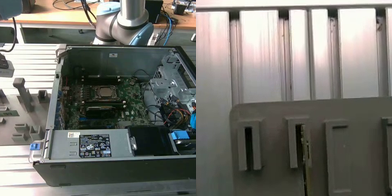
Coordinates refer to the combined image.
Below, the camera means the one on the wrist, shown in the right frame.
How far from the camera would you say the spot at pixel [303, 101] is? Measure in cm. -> 24.1
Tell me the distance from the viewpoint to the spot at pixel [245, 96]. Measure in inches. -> 9.7
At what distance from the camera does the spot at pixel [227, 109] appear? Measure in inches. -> 9.6
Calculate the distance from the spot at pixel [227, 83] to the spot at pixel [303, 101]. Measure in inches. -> 2.4
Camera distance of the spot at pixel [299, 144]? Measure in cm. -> 22.7
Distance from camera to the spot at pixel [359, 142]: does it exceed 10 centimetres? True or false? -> True.
